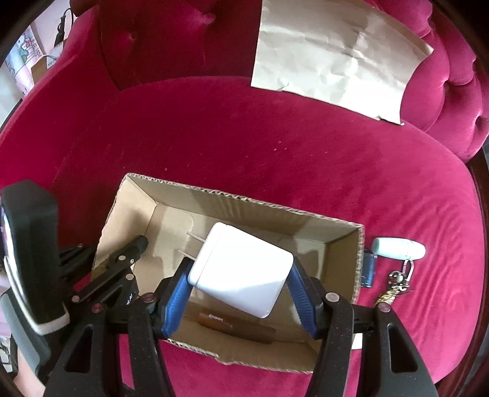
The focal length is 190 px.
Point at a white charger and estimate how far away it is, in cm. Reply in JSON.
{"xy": [240, 269], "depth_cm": 9.6}
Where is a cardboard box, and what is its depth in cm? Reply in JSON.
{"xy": [160, 210], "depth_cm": 20.2}
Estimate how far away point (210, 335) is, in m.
0.133
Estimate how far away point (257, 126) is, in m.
0.235
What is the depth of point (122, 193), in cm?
14.4
